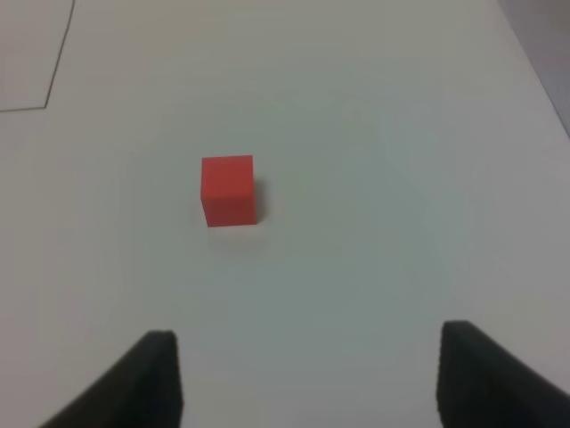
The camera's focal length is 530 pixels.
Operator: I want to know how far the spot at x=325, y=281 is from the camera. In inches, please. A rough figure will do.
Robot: The depth is 15 in.
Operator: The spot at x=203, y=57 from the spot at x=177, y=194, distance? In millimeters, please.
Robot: ~178 mm
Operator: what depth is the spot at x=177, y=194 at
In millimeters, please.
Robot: I'd say 443 mm.
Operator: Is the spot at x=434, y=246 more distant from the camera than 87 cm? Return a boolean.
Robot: false
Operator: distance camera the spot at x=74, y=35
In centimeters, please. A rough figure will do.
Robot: The camera is 57 cm from the spot at x=74, y=35.
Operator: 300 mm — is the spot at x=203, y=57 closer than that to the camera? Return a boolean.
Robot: false
